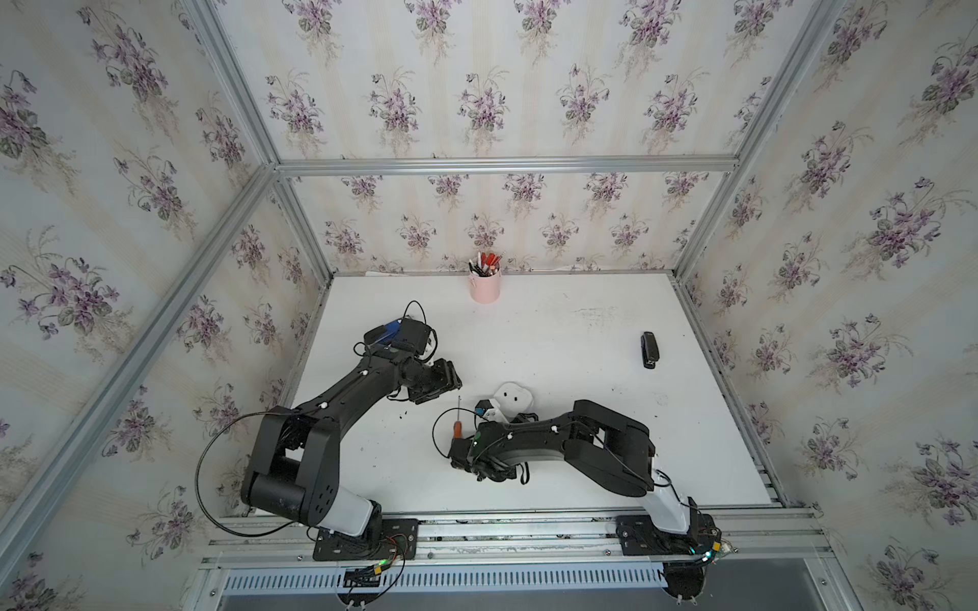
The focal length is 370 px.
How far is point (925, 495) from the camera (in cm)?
58.9
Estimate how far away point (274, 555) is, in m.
0.734
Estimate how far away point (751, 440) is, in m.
0.930
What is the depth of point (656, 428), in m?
0.921
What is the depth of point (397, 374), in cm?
63.3
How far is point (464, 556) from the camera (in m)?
0.737
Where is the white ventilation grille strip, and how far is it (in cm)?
(595, 579), 71.3 cm
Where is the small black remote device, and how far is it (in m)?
(650, 351), 0.996 m
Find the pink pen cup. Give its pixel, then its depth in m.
(484, 289), 1.140 m
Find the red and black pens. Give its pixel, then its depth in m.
(486, 265), 1.111 m
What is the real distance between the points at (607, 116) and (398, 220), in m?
0.630
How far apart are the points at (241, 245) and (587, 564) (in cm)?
101.6
